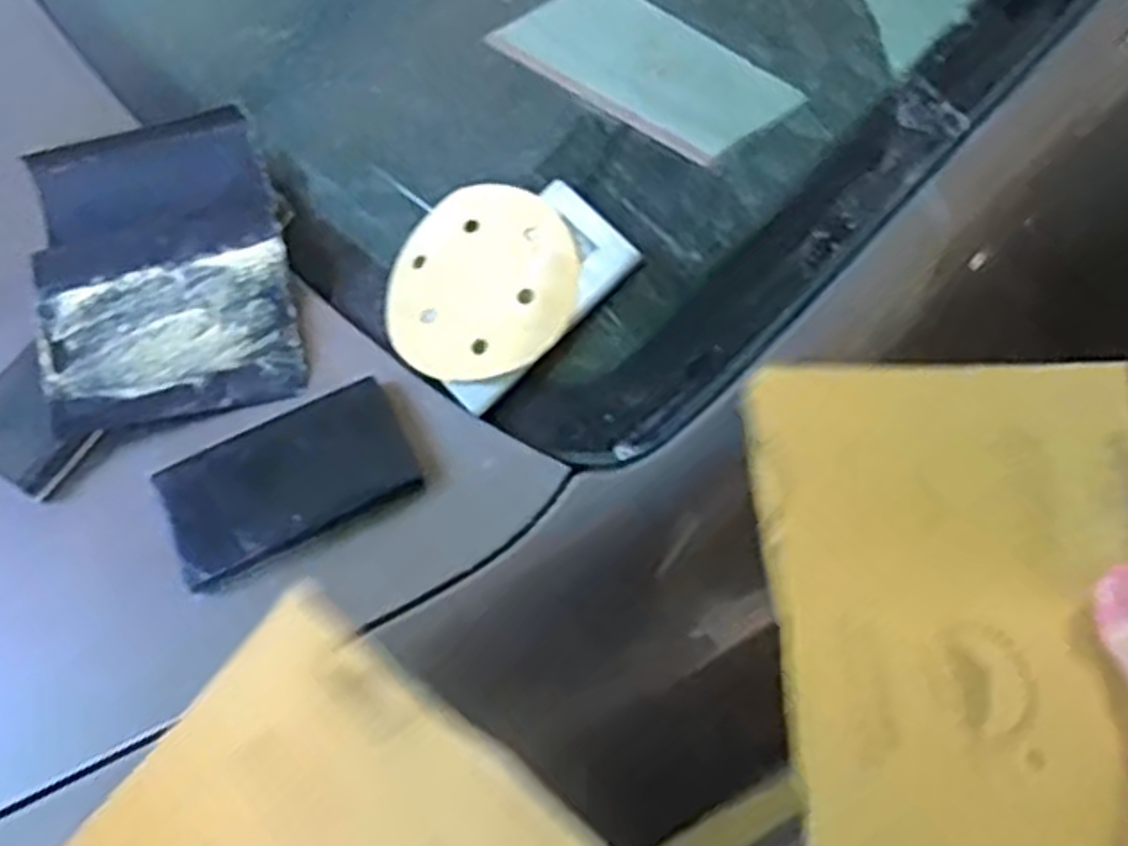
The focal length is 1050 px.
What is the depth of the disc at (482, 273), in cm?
62.6
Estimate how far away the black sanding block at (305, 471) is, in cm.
58.7
